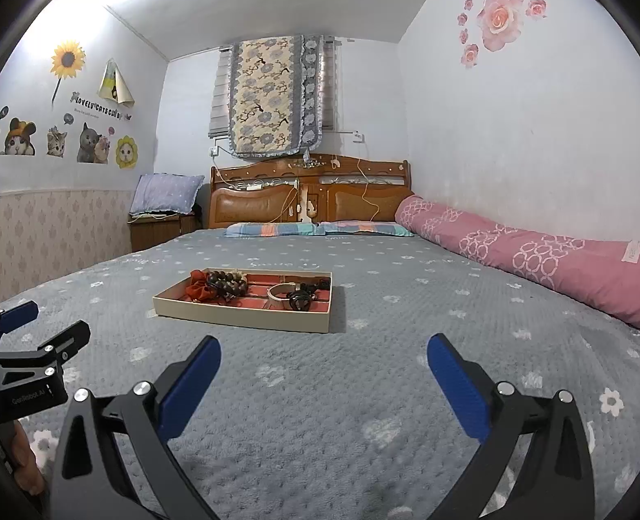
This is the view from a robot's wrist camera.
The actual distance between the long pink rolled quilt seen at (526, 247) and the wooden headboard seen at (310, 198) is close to 1676 mm.
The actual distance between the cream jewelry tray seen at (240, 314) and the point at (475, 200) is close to 1341 mm.
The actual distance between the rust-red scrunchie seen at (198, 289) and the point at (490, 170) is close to 1343 mm.
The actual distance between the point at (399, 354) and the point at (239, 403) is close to 210 mm.
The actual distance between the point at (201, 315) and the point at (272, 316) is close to 130 mm.
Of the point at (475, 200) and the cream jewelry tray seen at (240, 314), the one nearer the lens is the cream jewelry tray seen at (240, 314).
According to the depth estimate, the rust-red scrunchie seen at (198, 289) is 474 mm from the camera.
